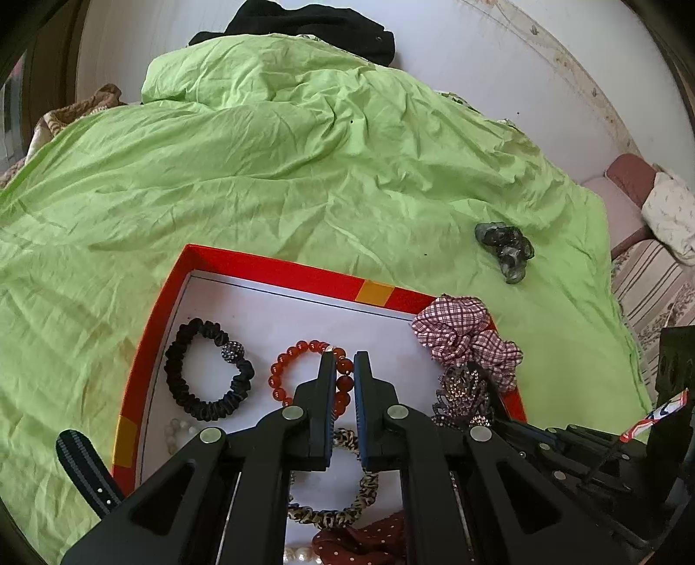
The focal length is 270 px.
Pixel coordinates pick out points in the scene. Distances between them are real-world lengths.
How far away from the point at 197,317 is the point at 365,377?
0.11 meters

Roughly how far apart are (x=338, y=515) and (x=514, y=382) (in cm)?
16.7

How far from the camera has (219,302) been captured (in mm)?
162

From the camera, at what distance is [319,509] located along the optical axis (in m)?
0.11

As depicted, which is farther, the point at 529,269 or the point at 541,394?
the point at 529,269

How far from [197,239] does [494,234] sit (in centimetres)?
35.7

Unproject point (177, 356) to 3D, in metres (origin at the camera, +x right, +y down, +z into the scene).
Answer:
(-0.096, 0.037, 0.127)

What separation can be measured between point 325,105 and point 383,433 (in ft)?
1.26

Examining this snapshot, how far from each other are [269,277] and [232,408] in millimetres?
92

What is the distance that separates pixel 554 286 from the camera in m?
0.40

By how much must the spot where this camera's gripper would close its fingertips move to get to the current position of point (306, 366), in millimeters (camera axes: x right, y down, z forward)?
(-24, 12, 28)

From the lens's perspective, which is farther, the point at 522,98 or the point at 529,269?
the point at 522,98

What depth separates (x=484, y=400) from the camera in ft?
0.44

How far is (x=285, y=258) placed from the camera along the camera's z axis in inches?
8.48

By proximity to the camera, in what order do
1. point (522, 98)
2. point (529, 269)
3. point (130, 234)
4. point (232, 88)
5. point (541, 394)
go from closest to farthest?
point (130, 234)
point (541, 394)
point (232, 88)
point (529, 269)
point (522, 98)

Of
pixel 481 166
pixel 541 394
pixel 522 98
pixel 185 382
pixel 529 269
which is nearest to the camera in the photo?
pixel 185 382

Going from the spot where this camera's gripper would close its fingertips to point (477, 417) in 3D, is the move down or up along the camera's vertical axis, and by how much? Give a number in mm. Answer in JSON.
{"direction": "down", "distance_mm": 40}

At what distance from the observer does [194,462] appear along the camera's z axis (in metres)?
0.05

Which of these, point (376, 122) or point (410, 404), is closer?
point (410, 404)

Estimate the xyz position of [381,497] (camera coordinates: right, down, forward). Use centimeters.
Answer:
(2.0, 12.0, 11.9)

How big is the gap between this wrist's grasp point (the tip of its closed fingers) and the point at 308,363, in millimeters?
39

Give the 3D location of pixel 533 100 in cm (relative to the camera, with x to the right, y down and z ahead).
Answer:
(53.3, -54.2, 46.8)

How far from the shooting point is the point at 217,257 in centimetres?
16.2

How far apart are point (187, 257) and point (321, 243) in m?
0.12

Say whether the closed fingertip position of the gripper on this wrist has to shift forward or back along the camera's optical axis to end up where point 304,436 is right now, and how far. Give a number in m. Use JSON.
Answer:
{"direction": "back", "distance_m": 0.058}

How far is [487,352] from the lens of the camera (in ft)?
0.60

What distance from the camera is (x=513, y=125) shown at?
34.7cm
